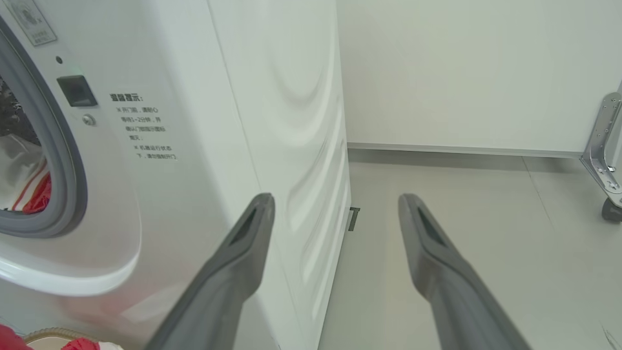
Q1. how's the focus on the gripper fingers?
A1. Soft, a bit blurry

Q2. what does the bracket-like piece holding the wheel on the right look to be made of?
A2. It looks like shiny metal.

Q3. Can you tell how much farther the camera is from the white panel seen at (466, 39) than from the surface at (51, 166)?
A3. 41.6 centimeters, approximately.

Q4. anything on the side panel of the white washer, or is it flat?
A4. Wavy, embossed ridges

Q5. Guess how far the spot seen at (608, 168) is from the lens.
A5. Roughly 71.1 centimeters.

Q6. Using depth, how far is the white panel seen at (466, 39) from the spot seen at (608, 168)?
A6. My estimate is 47.3 centimeters.

